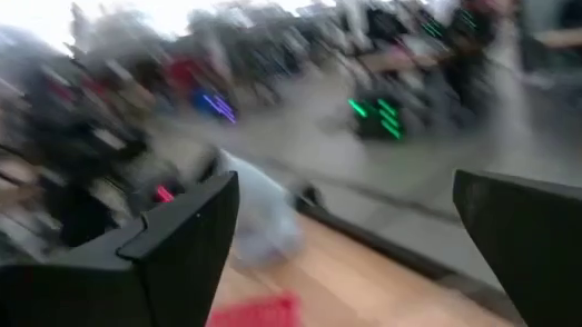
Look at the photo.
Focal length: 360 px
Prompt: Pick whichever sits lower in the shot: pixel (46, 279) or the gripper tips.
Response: pixel (46, 279)

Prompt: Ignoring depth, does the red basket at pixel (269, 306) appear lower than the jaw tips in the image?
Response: yes

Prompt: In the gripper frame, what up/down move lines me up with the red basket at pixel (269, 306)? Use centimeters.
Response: 29.5 cm down

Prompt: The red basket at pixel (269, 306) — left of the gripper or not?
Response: yes

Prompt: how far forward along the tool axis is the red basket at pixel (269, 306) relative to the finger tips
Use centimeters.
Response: around 22.7 cm

